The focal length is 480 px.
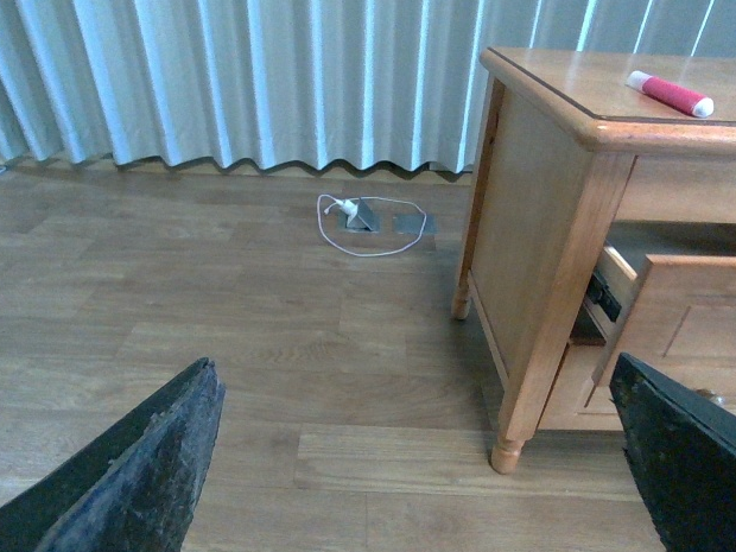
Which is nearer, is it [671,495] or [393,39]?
[671,495]

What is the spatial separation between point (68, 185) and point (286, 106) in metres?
0.730

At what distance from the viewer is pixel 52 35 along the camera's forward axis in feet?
4.443

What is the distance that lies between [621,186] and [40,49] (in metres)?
1.586

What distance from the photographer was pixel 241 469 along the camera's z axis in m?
0.676

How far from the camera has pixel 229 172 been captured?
162.2 centimetres

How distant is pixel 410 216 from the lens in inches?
55.23

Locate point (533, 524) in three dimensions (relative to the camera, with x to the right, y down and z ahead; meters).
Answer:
(0.220, 0.330, 0.622)

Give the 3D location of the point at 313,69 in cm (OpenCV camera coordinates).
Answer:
(-16.1, -61.3, 140.8)

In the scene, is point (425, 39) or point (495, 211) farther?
point (425, 39)

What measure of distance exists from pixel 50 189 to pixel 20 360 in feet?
2.652

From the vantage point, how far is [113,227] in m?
1.260

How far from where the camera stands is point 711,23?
4.108 ft

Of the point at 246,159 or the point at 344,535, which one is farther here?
the point at 246,159

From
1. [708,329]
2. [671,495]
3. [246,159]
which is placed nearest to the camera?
[671,495]

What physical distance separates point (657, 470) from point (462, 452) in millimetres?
682

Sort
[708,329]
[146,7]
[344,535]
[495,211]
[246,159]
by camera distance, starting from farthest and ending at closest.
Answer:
1. [246,159]
2. [146,7]
3. [495,211]
4. [344,535]
5. [708,329]

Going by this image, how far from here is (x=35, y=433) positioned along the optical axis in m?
0.714

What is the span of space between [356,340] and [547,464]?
0.402 metres

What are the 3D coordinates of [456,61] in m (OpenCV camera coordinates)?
(0.265, -0.644, 1.424)

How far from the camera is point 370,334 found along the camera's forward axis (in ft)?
3.118

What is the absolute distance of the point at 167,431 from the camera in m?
0.078

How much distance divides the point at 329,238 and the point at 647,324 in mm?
930
